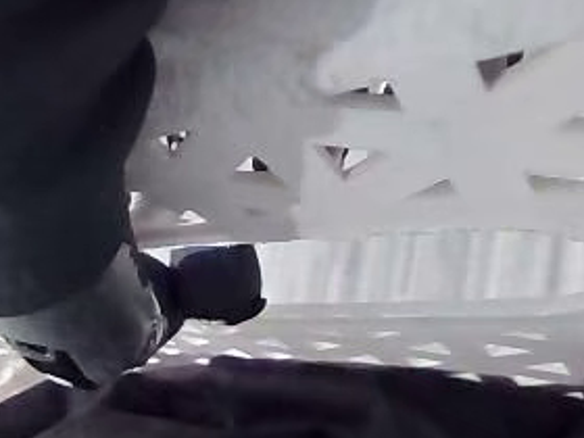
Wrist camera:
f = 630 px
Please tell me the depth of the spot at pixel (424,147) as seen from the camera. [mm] 72
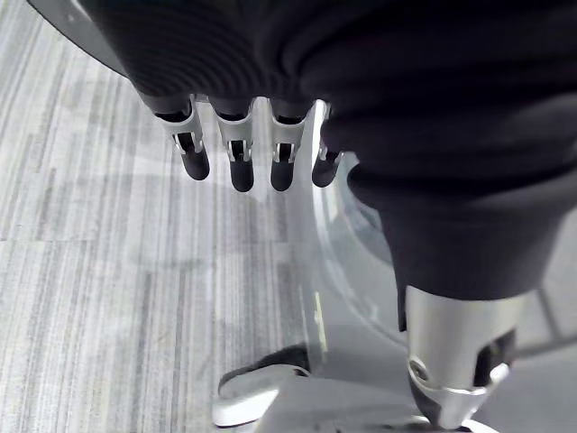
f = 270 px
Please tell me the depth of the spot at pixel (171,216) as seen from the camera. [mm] 608
